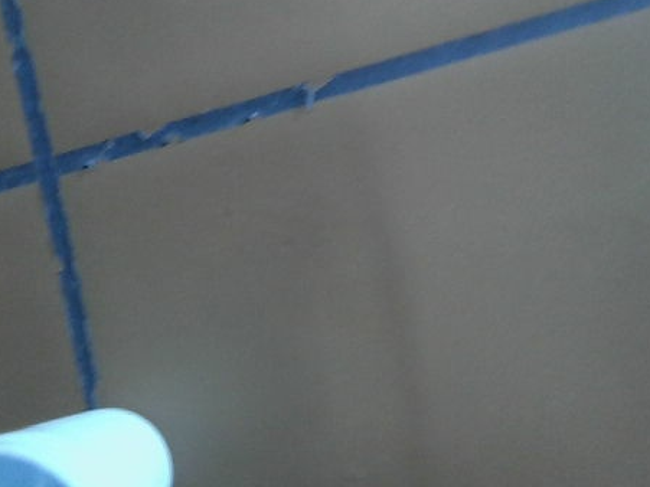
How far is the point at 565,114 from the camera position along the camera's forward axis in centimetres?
29.0

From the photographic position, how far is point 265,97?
29.7 cm

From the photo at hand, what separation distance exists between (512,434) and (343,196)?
0.123 meters

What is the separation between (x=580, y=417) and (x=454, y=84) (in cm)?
15.1

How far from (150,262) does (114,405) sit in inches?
2.58

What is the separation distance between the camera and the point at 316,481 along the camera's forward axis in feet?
0.962

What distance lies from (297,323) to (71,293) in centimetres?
10.4

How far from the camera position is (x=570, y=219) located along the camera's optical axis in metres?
0.290

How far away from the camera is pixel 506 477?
0.290 m

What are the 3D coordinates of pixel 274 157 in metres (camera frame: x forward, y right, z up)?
(0.296, -0.023, 0.038)

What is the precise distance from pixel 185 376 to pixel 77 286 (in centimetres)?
6.4

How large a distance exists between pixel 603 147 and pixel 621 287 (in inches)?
2.35

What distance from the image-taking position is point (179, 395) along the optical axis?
29.7cm

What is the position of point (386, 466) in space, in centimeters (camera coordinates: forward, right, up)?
(29.2, 2.6, -9.5)

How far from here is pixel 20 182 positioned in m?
0.301

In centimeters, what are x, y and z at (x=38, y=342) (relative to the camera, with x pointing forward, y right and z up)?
(30.0, -13.0, -4.5)

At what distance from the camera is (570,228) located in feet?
0.950

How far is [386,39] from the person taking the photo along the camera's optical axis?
294mm
